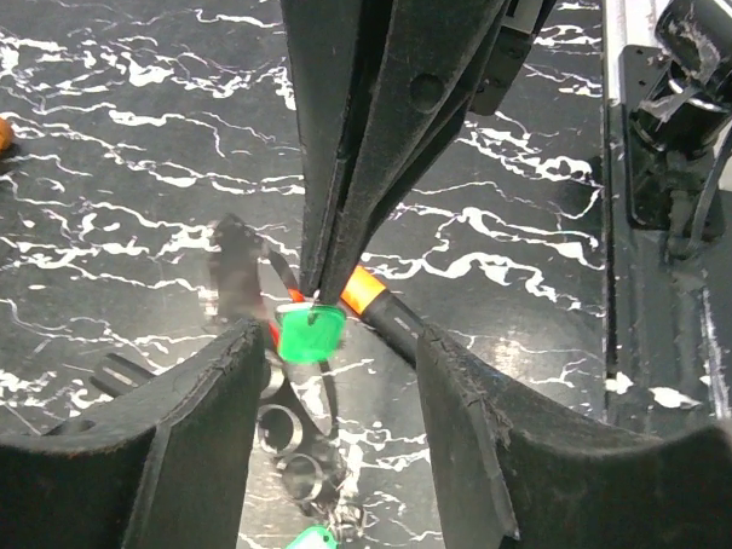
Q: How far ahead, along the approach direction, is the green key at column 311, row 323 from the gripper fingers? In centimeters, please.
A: 1.5
